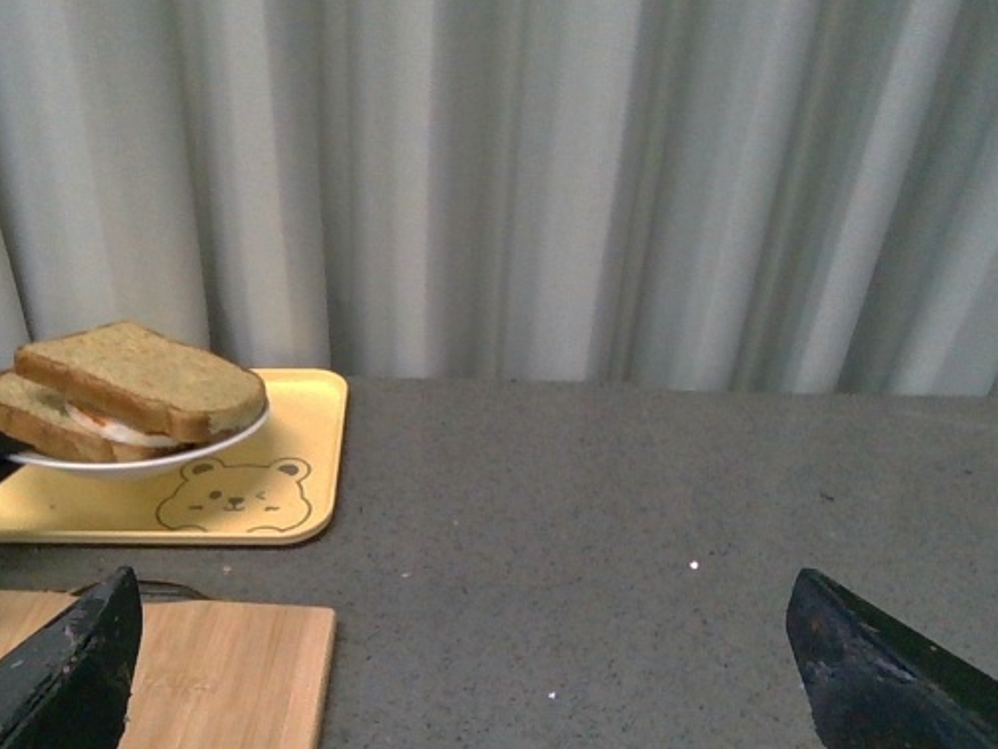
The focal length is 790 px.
How much further along its pointing direction must the tool tip go to reach the level of the plate located at (98, 470)? No need to be exact. Answer in a sentence.
The plate located at (98, 470) lies ahead of the gripper tips, along the gripper axis, by 0.30 meters.

You're trying to reach the plate located at (98, 470). Move left or right? Answer in a sentence.
To bring the tool in line with the plate located at (98, 470), nudge it left.

